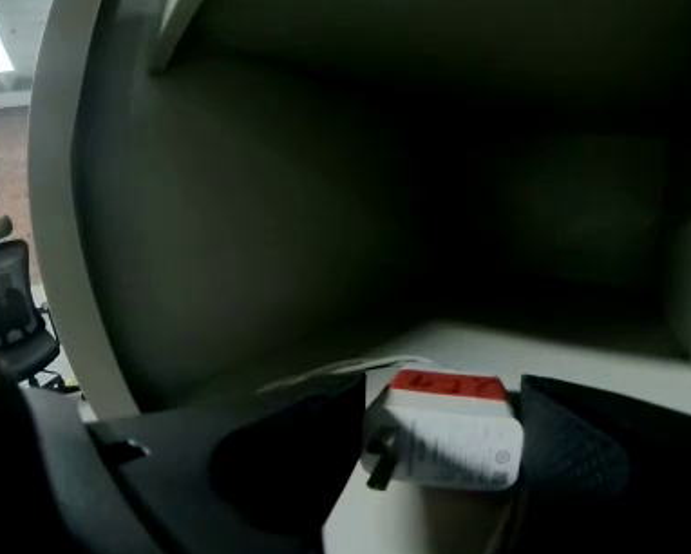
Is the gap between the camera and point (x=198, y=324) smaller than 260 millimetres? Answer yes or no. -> Yes.
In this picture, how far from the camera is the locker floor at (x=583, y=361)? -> ~141 millimetres.
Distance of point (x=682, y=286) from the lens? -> ~116 millimetres.
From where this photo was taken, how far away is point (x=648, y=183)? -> ~167 millimetres.
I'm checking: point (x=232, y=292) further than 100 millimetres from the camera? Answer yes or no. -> Yes.
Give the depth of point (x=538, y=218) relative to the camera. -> ~282 millimetres.
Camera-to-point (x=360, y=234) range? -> ~265 millimetres.
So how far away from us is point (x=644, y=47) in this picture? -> ~58 millimetres.
